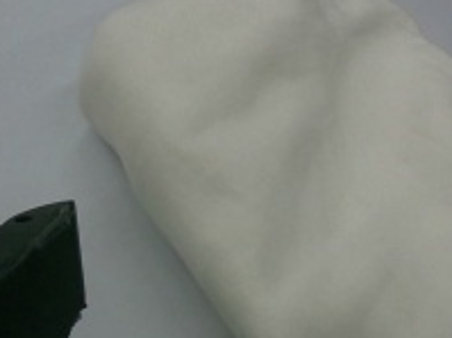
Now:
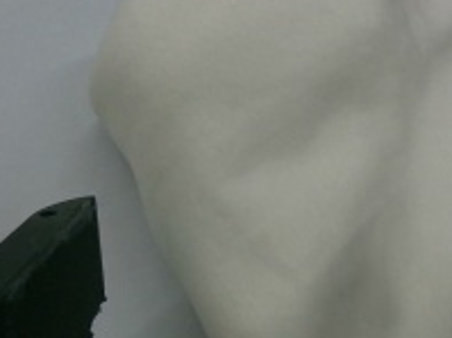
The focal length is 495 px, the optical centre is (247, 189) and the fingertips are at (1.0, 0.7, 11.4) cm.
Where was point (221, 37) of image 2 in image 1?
[174, 35]
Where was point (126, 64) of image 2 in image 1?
[104, 66]
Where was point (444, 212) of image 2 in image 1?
[372, 157]
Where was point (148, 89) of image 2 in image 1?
[122, 80]
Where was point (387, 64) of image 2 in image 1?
[308, 44]
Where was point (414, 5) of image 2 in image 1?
[329, 2]
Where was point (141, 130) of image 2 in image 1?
[119, 111]
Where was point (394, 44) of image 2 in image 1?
[311, 28]
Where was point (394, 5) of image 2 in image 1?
[309, 1]
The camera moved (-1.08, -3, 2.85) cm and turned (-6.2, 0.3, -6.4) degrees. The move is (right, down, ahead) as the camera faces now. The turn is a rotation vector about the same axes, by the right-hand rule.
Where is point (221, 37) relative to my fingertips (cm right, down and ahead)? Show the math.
In image 1: (174, 35)
Lens distortion: small
Corrected for the turn = (174, 35) rotated by (6.2, -0.3, 6.4) degrees = (190, -34)
Disparity in y = -34 − 37 = -71 px
Pixels from centre = -34 − 189 = -223 px
Depth = (focal length × move down − pixels from centre × move ahead) / disparity = (495 × (-3) − (-223) × 2.85) / (-71) = (-1485 − (-635.55)) / (-71) = -849.45 / (-71) = 12.0 cm
Right of the camera = (x − centre x) × depth / focal length = (221 − 247) × 12.0 / 495 = -0.6 cm
Down from the camera = (y − centre y) × depth / focal length = (37 − 189) × 12.0 / 495 = -3.7 cm
From the fingertips = (right, down, depth) − fingertips = (-0.6, -3.7, 12.0) − (1.0, 0.7, 11.4) = (-1.6, -4.4, 0.6) cm
Is that point where the fingertips would close? no
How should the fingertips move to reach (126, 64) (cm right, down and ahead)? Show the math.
In image 1: (104, 66)
Lens distortion: small
Corrected for the turn = (104, 66) rotated by (6.2, -0.3, 6.4) degrees = (114, -9)
Disparity in y = -9 − 64 = -73 px
Pixels from centre = -9 − 189 = -198 px
Depth = (focal length × move down − pixels from centre × move ahead) / disparity = (495 × (-3) − (-198) × 2.85) / (-73) = (-1485 − (-564.3)) / (-73) = -920.7 / (-73) = 12.6 cm
Right of the camera = (x − centre x) × depth / focal length = (126 − 247) × 12.6 / 495 = -3.1 cm
Down from the camera = (y − centre y) × depth / focal length = (64 − 189) × 12.6 / 495 = -3.2 cm
From the fingertips = (right, down, depth) − fingertips = (-3.1, -3.2, 12.6) − (1.0, 0.7, 11.4) = (-4.1, -3.9, 1.2) cm
Is that point where the fingertips would close? no
